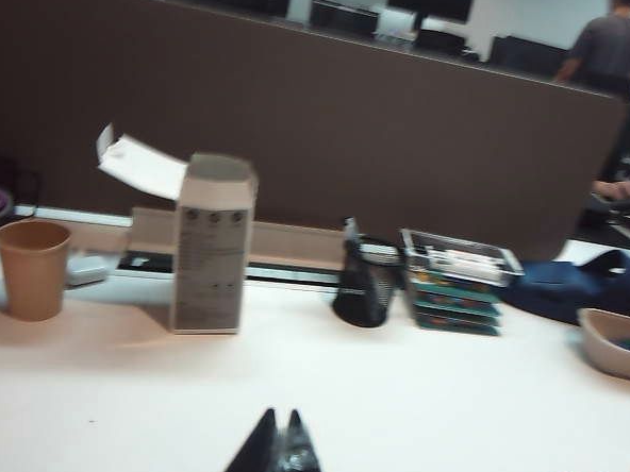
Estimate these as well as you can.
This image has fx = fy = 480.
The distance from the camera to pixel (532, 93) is 78 cm.
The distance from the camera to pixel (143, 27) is 67 cm.
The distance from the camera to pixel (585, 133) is 83 cm.
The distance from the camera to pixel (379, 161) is 79 cm.
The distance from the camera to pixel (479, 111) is 78 cm.
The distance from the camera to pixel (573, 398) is 60 cm.
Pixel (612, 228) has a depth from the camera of 134 cm.
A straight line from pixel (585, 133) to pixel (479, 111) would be 21 cm long.
